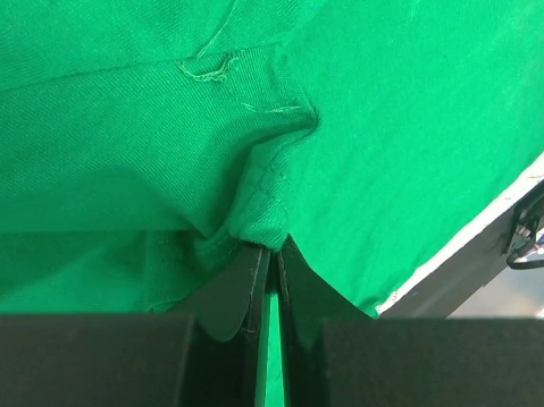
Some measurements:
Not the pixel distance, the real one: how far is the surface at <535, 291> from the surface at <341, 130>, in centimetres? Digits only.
68.6
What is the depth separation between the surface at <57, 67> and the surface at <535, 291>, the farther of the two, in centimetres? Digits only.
61.1
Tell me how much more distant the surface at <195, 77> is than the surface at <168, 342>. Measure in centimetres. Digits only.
10.6
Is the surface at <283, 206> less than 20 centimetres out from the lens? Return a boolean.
True
